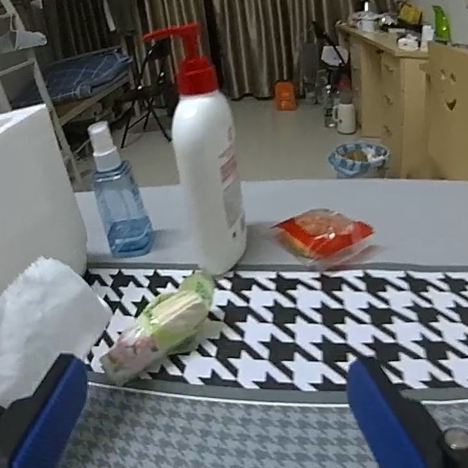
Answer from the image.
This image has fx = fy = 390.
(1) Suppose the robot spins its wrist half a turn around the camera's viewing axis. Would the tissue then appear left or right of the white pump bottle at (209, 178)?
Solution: Right
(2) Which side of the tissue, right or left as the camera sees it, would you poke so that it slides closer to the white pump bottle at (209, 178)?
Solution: Left
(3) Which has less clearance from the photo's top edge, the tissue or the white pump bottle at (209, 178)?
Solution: The white pump bottle
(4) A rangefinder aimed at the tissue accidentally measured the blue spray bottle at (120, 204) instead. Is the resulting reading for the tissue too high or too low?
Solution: Too high
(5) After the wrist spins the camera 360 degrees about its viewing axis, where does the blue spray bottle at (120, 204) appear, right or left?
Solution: Left
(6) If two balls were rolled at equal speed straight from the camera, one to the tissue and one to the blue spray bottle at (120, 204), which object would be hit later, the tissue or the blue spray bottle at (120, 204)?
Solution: The blue spray bottle
